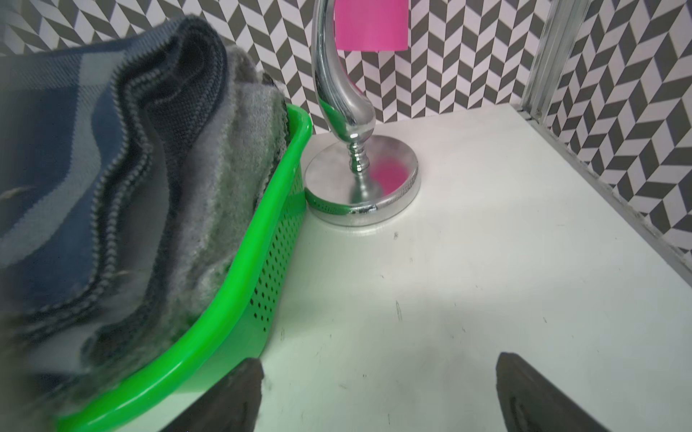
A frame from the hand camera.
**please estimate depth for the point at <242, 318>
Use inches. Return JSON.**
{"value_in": 5.8}

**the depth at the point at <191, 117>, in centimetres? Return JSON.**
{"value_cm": 14.5}

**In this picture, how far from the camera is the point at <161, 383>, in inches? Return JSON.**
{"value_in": 3.7}

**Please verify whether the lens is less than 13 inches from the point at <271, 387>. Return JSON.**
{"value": true}

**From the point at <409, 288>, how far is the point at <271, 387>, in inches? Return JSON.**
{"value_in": 5.2}

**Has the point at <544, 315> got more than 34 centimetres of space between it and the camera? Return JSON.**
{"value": false}

